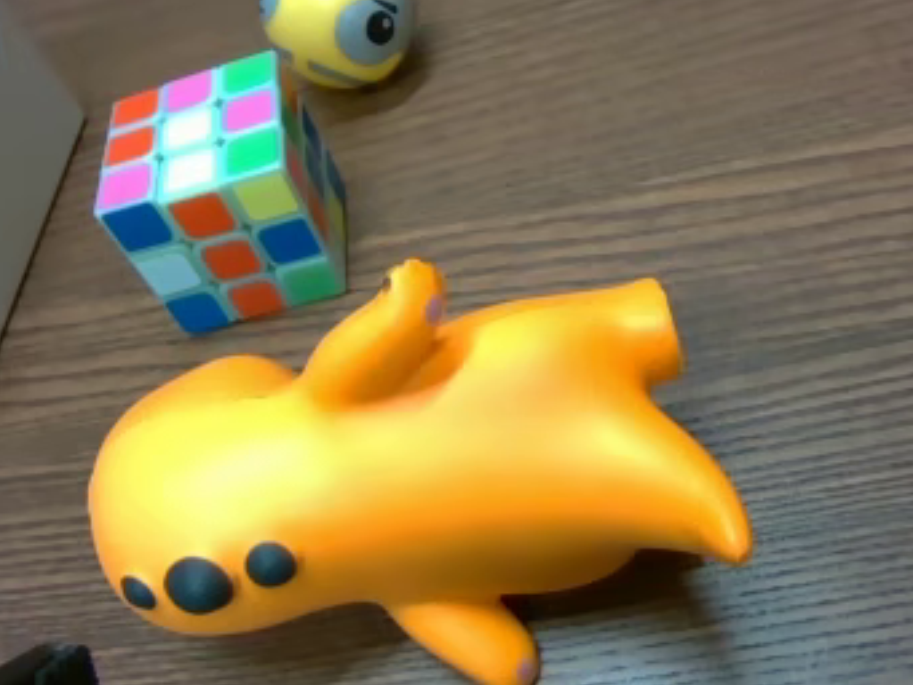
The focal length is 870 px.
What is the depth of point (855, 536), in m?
0.201
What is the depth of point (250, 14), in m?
0.397
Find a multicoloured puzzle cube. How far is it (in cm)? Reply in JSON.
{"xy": [223, 188], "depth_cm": 24.0}
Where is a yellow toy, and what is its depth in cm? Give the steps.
Location: (448, 472)
Edges: (172, 628), (676, 373)
Apparent size = sqrt((676 - 172)**2 + (628 - 373)**2) = 565 px
Actual size ~ 12.0 cm
Distance = focal length * actual size / apparent size = 870 * 12.0 / 565 = 18.5 cm
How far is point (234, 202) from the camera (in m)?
0.244
